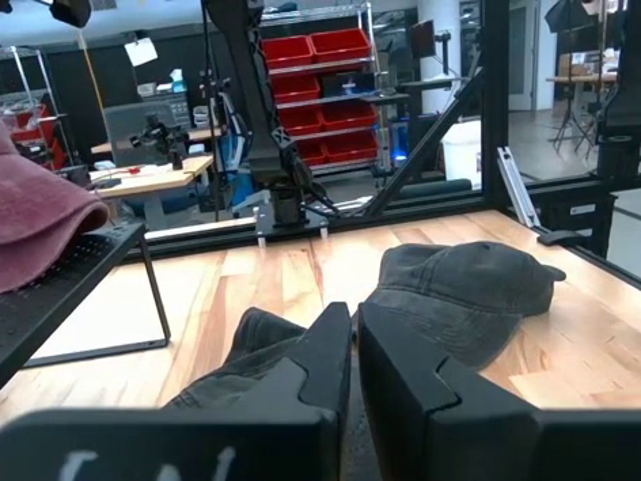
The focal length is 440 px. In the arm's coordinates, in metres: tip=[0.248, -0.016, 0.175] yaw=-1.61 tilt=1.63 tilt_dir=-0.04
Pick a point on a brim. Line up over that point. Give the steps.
Brim: at (27, 223)
Spot straight below the gripper: below the picture
Error right in the picture ≈ -0.220 m
Error up in the picture ≈ 0.205 m
Picture right, in the arm's axes = (cos(yaw), sin(yaw)) = (cos(-1.61), sin(-1.61)) = (-0.039, -0.999)
Picture up, in the arm's axes = (-sin(yaw), cos(yaw)) = (0.999, -0.039)
Move = error right · picture right + error up · picture up = -0.220 · (-0.039, -0.999) + 0.205 · (0.999, -0.039) = (0.213, 0.212) m
Goal = tip + move = (0.248, -0.016) + (0.213, 0.212) = (0.461, 0.196) m
Distance to move = √(0.213² + 0.212²) = 0.301 m
Already lined up (within 0.02 m)? 0.301 ≥ 0.02, so no
